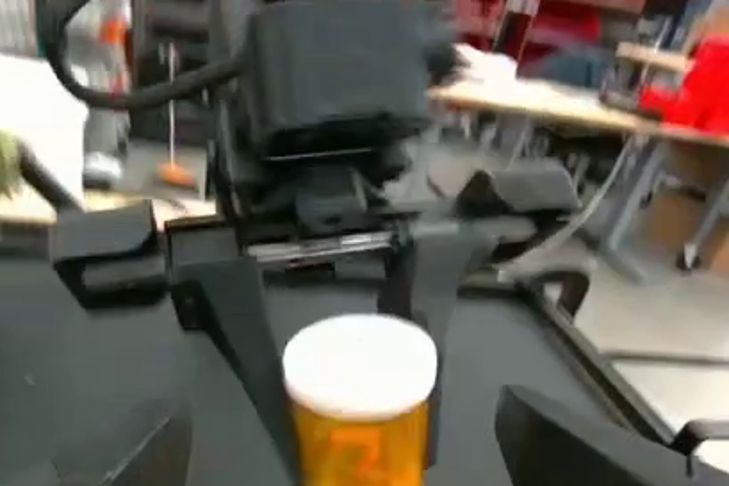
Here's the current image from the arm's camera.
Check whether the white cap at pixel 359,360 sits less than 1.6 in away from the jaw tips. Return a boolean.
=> False
